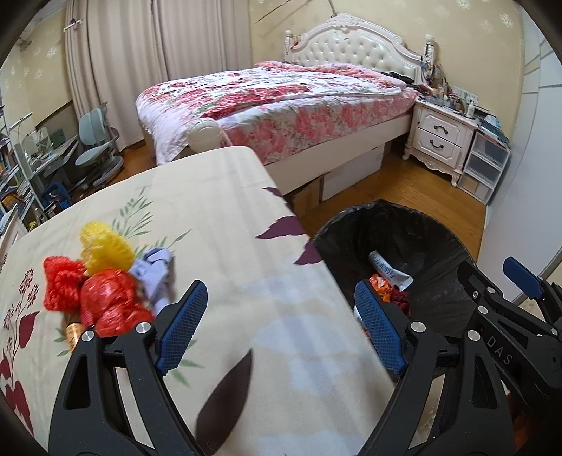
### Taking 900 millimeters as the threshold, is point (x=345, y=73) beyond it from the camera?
Yes

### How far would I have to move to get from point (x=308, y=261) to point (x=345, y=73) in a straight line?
1811 millimeters

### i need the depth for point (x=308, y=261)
181 millimeters

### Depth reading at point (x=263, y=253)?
187 millimeters

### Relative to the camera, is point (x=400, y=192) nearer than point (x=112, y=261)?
No

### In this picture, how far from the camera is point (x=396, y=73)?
1408 millimeters

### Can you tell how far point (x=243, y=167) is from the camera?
293 millimeters

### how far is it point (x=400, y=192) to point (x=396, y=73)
1227 millimeters

